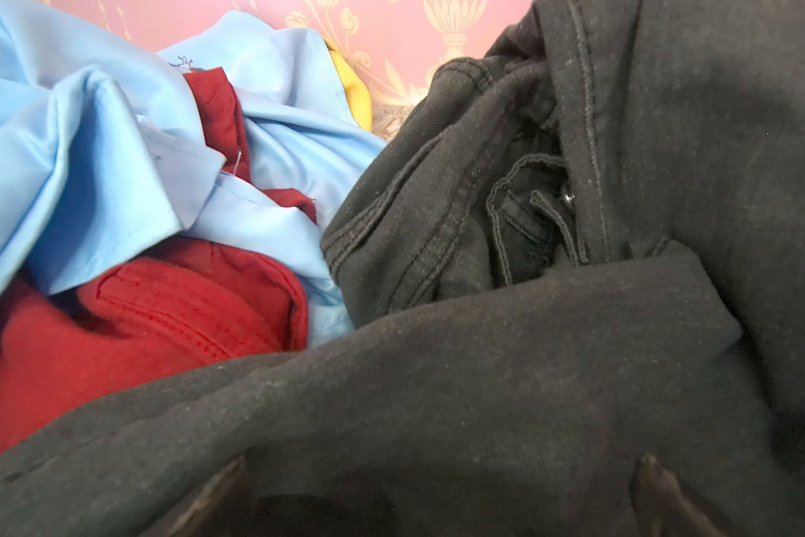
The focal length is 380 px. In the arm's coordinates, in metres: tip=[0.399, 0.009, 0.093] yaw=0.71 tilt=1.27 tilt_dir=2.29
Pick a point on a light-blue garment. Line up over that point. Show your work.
Light-blue garment: at (66, 160)
Spot straight below the gripper: (433, 476)
Offset right in the picture ~ -0.119 m
Offset up in the picture ~ 0.078 m
Picture right, in the arm's axes = (cos(yaw), sin(yaw)) = (cos(0.71), sin(0.71)) = (0.758, 0.652)
Picture up, in the arm's axes = (-sin(yaw), cos(yaw)) = (-0.652, 0.758)
Move = offset right * picture right + offset up * picture up = -0.119 * (0.758, 0.652) + 0.078 * (-0.652, 0.758) = (-0.141, -0.018) m
Goal = tip + move = (0.399, 0.009) + (-0.141, -0.018) = (0.258, -0.009) m
Distance to move = sqrt((-0.141)**2 + (-0.018)**2) = 0.142 m
Lined up before moving (within 0.02 m)? 0.142 >= 0.02, so no
